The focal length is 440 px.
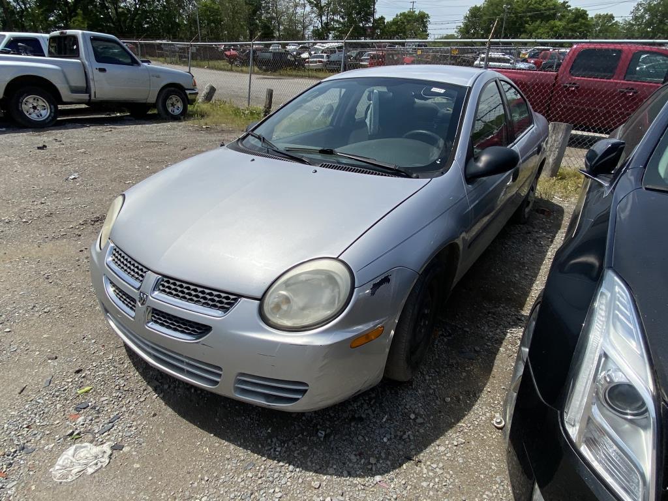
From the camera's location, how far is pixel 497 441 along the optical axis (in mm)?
2084

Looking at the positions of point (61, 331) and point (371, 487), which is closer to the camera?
point (371, 487)

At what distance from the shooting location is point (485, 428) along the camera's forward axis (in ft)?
7.07

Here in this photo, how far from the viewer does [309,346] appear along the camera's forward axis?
1712mm

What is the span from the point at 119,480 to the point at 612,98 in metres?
9.13

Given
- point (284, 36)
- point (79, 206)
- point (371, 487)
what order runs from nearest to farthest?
1. point (371, 487)
2. point (79, 206)
3. point (284, 36)

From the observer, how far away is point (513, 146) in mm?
3533

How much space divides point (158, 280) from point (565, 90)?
867cm

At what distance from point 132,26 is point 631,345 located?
5476 centimetres

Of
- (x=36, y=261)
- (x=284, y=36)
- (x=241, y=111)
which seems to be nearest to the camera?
(x=36, y=261)

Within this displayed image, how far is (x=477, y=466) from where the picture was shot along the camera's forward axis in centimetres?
195

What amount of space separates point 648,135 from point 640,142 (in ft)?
0.19

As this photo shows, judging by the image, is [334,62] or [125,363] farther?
[334,62]

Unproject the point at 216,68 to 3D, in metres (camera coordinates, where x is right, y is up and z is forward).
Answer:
(-5.66, 8.82, 21.11)

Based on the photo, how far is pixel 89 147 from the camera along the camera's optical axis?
281 inches

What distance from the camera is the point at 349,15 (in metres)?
59.4

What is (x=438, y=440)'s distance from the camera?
208cm

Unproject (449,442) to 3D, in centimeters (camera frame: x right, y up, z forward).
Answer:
(54, -91, 207)

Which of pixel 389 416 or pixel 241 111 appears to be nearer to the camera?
pixel 389 416

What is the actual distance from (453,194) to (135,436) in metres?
2.02

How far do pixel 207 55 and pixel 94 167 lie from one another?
15.4m

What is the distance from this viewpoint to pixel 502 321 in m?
3.01

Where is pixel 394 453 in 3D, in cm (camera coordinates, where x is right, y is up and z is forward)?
(28, -93, 200)
